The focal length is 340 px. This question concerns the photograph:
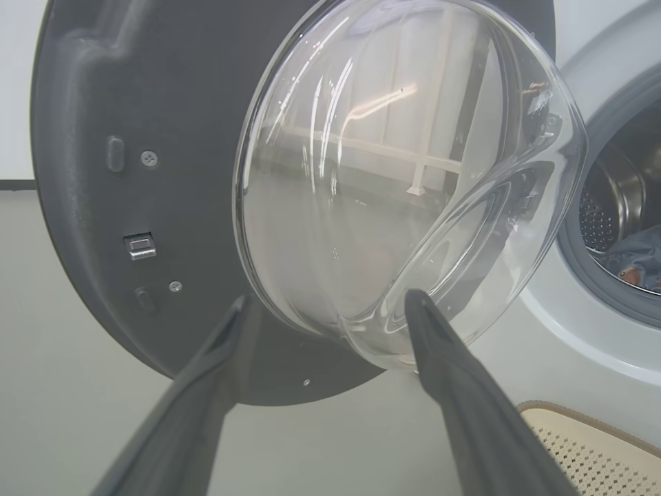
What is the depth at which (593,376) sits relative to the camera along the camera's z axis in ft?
1.60

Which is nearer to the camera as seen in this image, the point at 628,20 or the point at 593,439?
the point at 628,20

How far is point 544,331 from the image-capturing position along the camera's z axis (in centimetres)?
51.5

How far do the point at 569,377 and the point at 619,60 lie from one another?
0.45 m

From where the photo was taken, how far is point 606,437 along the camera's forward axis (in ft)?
1.54

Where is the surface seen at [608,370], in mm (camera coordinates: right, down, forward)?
(414, 182, 469)

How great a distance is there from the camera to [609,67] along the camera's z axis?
14.69 inches

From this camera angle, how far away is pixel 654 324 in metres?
0.43

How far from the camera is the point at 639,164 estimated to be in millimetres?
649

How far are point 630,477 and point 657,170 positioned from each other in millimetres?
565

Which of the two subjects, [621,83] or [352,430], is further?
[352,430]

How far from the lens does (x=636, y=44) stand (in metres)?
0.35

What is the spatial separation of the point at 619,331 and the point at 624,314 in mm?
28

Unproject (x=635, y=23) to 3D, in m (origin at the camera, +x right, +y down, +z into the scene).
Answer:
(0.323, -0.240, 0.339)

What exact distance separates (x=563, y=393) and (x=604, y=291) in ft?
0.64

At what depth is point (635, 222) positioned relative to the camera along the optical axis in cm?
65.7
